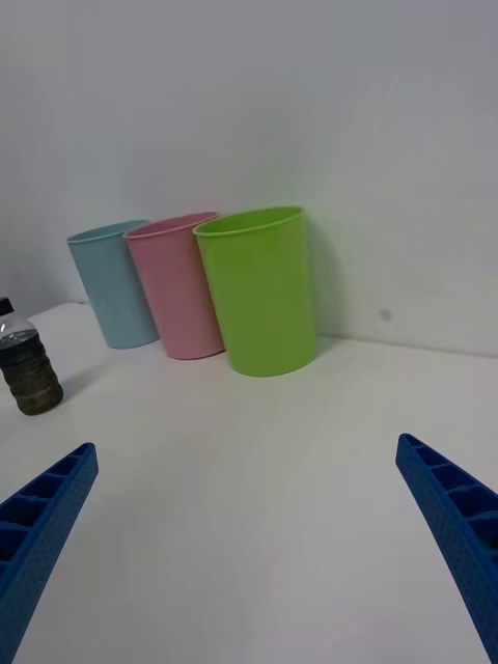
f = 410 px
<question>For this image, determine the depth of the spot at pixel x=429, y=293.</question>
<answer>about 53.1 centimetres</answer>
<question>How far does the pink bin lie from the point of view of this shot?</question>
<answer>about 62.3 centimetres</answer>
<question>distance from camera to the spot at pixel x=301, y=244?</question>
<answer>about 52.7 centimetres</answer>
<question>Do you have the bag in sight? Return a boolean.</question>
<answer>false</answer>
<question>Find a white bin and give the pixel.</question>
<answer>no white bin visible</answer>
